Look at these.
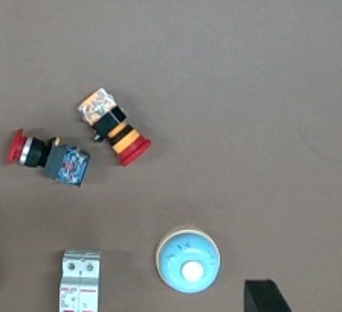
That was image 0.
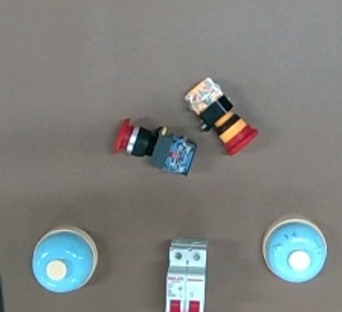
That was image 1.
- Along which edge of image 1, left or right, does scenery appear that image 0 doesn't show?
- left
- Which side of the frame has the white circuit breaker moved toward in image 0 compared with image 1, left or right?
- left
